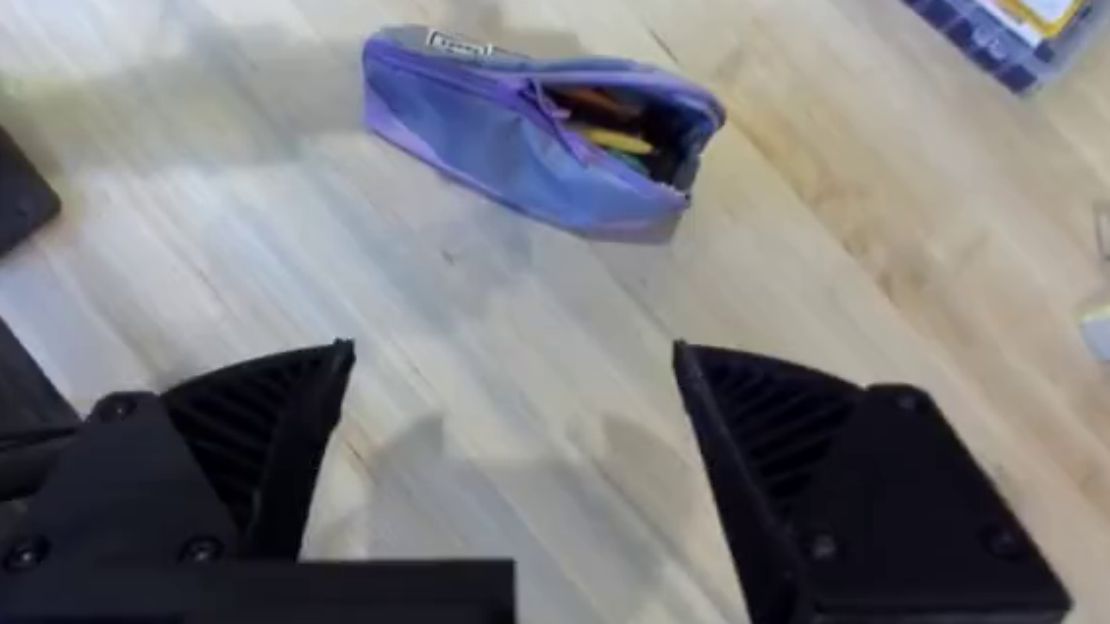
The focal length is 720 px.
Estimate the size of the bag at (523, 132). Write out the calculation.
Physical span: about 21.1 cm
Edge pixels: (366, 106), (698, 161)
Apparent span = sqrt((698 - 366)^2 + (161 - 106)^2) = 337 px
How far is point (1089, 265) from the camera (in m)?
0.50
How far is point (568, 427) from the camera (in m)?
0.46
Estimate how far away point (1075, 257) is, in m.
0.50
